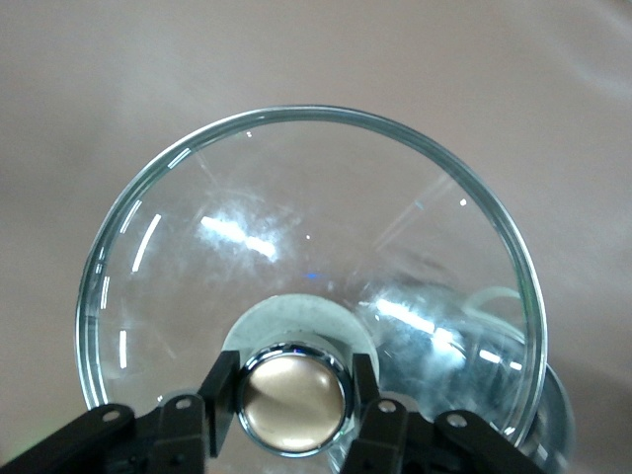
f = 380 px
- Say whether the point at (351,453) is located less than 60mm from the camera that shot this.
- nope
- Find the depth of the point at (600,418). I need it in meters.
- 0.494m
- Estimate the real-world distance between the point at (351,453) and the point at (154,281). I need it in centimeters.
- 15.3cm
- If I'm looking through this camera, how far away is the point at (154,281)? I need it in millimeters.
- 204mm
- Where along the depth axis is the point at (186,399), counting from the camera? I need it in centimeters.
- 11.7cm
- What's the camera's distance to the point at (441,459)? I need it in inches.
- 4.1in
